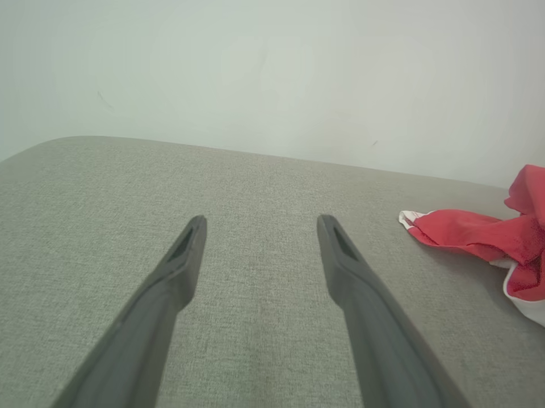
The image puts point (442, 147) at a depth of 647 millimeters.
The distance from the camera to point (218, 45) is 529 millimeters.
Between point (78, 314) and point (437, 131), the one more in the foreground is point (78, 314).
Point (510, 122) appears at a camera distance of 624 millimeters.
Going straight from point (437, 131) to point (218, 45) covers 505 millimeters.
As far as I can tell, point (145, 90) is 559 millimeters from the camera.
Point (37, 137) and point (78, 314) sit about 618 millimeters from each other.
